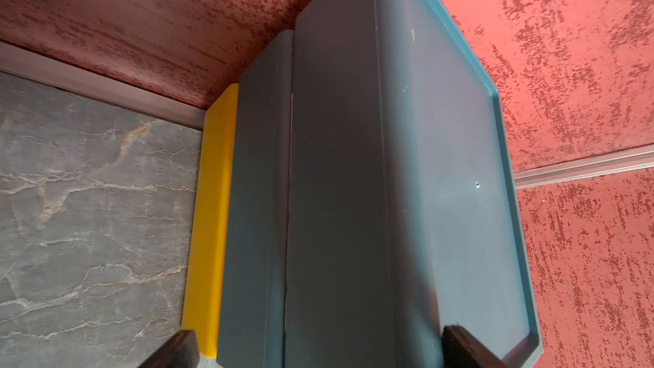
the yellow strip lateral position vs fingertips: 9 cm to the left
